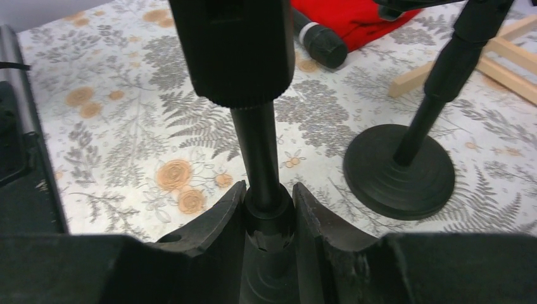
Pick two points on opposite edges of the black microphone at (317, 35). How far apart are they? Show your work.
Real size ≈ 3.8 cm
Edge pixels: (308, 50), (324, 26)
Size in the image = √((324 − 308)² + (50 − 26)²) = 29 px
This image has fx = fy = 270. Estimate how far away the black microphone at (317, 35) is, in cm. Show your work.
Depth = focal length × real size ÷ size in the image = 270 × 3.8 ÷ 29 = 35.4 cm
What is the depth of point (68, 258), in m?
0.032
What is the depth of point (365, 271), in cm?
4.1
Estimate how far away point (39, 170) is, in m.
0.315
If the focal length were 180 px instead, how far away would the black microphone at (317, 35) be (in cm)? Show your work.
Depth = focal length × real size ÷ size in the image = 180 × 3.8 ÷ 29 = 23.6 cm
